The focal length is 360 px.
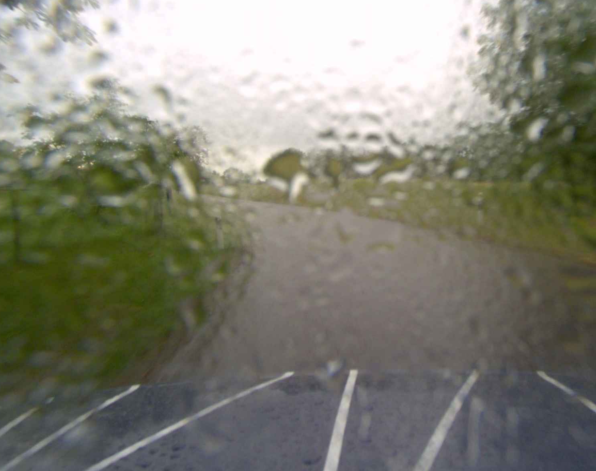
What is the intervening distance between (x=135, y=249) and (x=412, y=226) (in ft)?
26.9

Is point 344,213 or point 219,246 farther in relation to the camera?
point 344,213

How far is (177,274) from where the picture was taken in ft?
23.9

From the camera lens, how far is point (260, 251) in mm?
9707

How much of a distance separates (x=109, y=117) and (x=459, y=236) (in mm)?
10147

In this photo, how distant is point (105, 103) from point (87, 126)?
90 centimetres

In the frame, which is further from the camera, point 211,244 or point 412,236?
point 412,236

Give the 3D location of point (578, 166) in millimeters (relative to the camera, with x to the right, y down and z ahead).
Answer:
(9805, -2328, 11151)

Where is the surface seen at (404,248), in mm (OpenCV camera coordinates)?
(2611, 311, 8564)

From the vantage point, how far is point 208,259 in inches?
342

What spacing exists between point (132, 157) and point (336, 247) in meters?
7.42

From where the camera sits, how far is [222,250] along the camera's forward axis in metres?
8.88

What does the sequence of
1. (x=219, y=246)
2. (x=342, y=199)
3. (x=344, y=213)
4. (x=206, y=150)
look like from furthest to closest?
1. (x=206, y=150)
2. (x=342, y=199)
3. (x=344, y=213)
4. (x=219, y=246)

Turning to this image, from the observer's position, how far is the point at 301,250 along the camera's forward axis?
9255mm

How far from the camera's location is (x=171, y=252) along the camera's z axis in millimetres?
8840

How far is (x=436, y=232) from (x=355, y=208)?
7736 mm

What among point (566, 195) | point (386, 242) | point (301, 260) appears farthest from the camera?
point (566, 195)

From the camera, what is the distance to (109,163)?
37.4 feet

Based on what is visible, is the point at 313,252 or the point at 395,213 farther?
the point at 395,213

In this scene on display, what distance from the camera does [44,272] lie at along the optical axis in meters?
7.02

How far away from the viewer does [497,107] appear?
456 inches

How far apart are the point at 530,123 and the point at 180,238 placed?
1053 centimetres

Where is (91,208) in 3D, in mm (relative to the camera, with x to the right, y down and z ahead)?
(-5978, -889, 11964)
